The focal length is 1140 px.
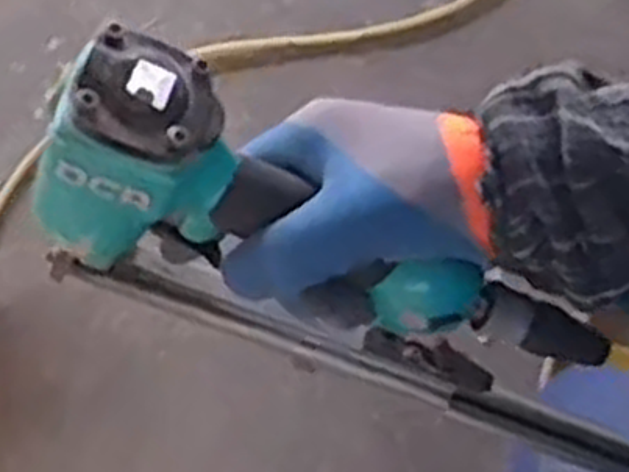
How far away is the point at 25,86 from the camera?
1.666 m

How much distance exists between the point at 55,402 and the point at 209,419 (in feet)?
0.718

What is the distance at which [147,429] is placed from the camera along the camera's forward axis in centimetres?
159.7

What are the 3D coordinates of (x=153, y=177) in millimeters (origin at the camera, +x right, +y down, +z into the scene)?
(-62, -22, 439)

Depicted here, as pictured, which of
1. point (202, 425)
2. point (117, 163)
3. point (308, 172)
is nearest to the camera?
point (117, 163)

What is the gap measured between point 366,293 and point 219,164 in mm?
88

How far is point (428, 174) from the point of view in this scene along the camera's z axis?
17.83 inches

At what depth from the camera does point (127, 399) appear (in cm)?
160.1

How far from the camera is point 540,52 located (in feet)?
5.563

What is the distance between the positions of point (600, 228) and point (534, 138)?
0.046m

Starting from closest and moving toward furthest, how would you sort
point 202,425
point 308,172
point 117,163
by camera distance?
point 117,163 → point 308,172 → point 202,425

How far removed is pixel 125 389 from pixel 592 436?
1.091 metres

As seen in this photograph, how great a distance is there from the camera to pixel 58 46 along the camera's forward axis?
1.699 meters

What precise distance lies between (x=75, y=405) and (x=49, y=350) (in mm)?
86

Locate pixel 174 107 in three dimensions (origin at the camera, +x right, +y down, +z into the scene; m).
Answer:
(-0.054, -0.049, 0.435)

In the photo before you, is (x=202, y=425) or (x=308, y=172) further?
(x=202, y=425)

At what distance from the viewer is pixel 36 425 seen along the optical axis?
1.588m

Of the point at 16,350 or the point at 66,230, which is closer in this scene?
the point at 66,230

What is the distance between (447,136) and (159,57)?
0.389 feet

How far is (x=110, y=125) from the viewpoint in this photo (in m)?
0.424

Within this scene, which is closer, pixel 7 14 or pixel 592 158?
pixel 592 158

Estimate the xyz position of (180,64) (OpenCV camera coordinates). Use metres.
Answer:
(-0.052, -0.067, 0.446)

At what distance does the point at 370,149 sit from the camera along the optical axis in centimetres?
46.5
